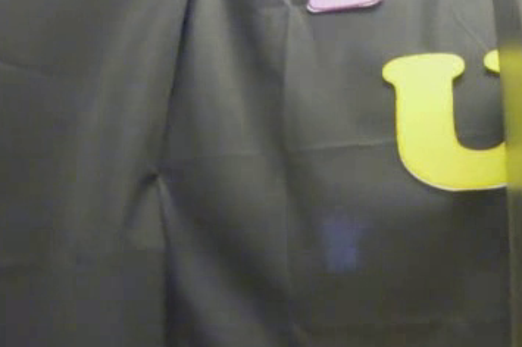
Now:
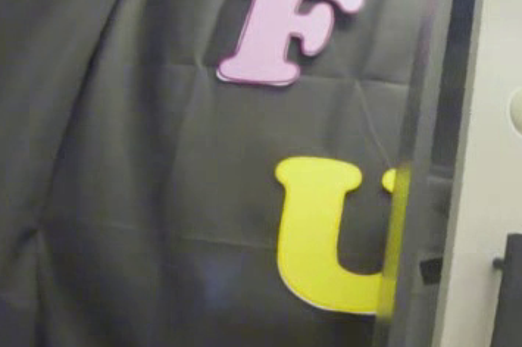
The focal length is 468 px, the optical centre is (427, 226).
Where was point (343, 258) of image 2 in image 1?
[462, 137]
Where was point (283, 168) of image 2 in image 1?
[388, 69]
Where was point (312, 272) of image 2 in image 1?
[435, 156]
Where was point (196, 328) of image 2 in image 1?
[328, 232]
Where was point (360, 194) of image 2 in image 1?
[467, 78]
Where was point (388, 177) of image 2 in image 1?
[491, 59]
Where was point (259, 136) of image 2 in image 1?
[360, 49]
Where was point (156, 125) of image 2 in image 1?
[260, 60]
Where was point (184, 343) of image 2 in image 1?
[318, 249]
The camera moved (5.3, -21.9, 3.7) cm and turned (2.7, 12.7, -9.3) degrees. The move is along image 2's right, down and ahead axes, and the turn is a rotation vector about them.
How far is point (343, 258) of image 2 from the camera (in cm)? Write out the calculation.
In image 1: (462, 137)
Lens distortion: too large to triangulate
Estimated depth ≈ 86.1 cm
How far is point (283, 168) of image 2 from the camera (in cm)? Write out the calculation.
In image 1: (388, 69)
Lens distortion: too large to triangulate
Estimated depth ≈ 86.4 cm
